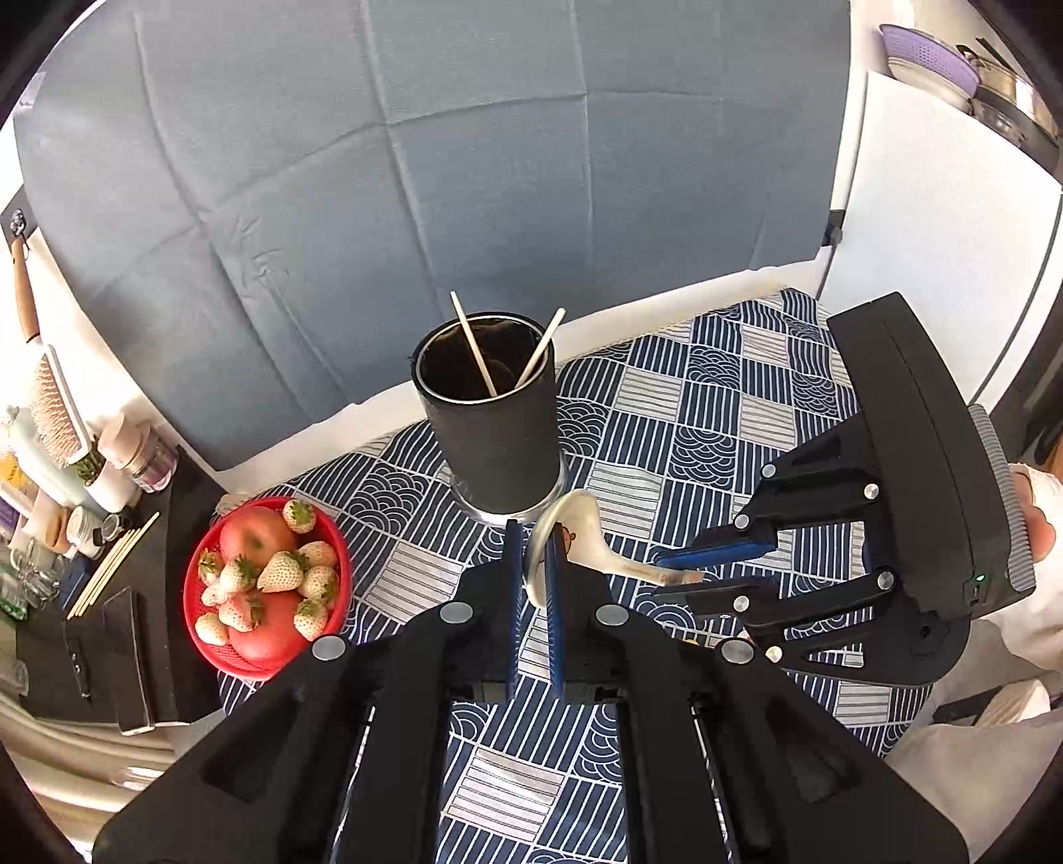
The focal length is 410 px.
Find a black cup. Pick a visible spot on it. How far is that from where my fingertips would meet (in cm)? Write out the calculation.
Where the fingertips would meet: pixel (528, 538), depth ≈ 13.1 cm
Black cup: pixel (492, 426), depth ≈ 27.6 cm
Ahead = object depth − fingertip depth = 27.6 − 13.1 = 14.5 cm
Right of the fingertips ≈ -2.5 cm
Down from the fingertips ≈ -3.9 cm
Straight-line distance = √(ahead² + right² + down²) = √(14.5² + (-2.5)² + (-3.9)²) = 15.2 cm
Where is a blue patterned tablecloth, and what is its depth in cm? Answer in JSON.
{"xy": [698, 413], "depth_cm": 44.0}
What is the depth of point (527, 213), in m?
0.397
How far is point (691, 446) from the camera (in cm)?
41.5
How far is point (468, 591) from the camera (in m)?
0.089
